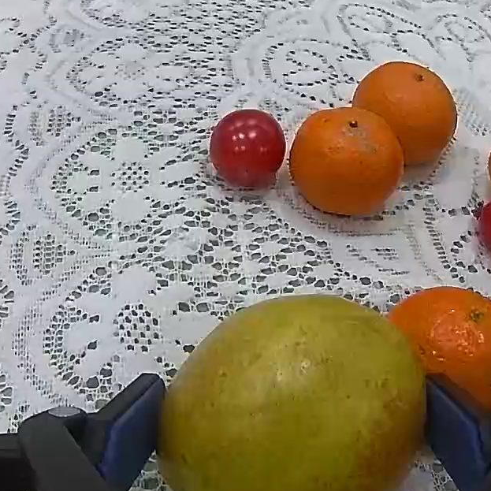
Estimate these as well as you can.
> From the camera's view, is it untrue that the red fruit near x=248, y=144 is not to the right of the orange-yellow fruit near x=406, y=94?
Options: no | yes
no
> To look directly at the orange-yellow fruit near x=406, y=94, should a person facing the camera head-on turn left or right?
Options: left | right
left
